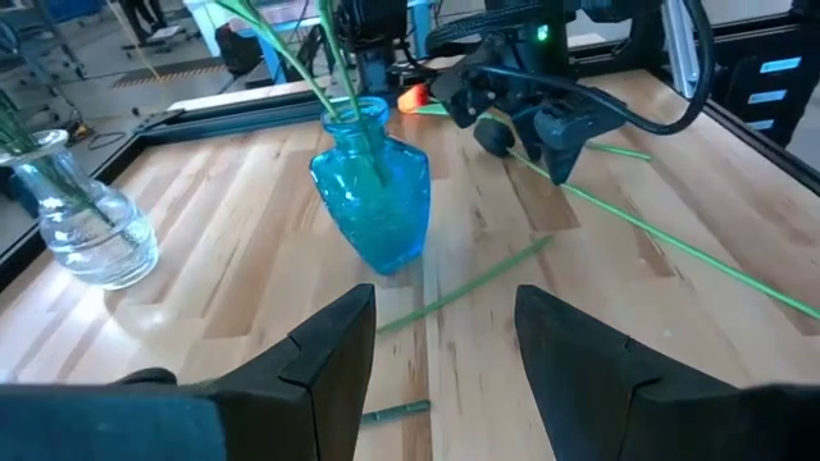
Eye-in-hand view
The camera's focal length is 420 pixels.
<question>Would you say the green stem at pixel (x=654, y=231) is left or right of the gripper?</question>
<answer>right</answer>
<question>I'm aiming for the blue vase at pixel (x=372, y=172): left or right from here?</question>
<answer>left</answer>
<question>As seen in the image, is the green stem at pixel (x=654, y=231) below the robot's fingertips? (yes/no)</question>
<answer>No</answer>
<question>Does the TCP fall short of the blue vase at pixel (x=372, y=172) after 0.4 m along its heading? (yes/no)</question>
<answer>No</answer>
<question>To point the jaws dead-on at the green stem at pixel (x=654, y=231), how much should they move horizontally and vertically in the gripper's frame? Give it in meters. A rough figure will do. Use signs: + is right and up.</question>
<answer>[0.18, -0.05]</answer>
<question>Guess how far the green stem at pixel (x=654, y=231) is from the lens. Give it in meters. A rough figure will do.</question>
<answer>0.33</answer>
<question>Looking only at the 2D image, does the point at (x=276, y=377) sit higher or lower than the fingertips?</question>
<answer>Lower</answer>
